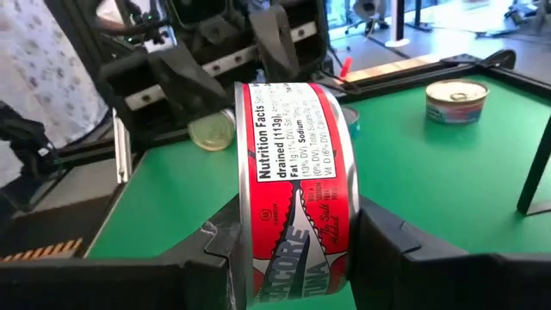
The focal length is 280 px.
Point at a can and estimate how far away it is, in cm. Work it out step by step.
Pixel: (293, 194)
Edge pixels: (239, 194), (357, 190)
Size in the image = sqrt((357 - 239)**2 + (194 - 190)**2) = 118 px
True size ~ 3.5 cm
Distance = focal length * true size / size in the image = 280 * 3.5 / 118 = 8.3 cm
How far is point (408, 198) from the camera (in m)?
0.331
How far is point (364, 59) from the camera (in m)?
3.119
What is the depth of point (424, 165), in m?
0.374
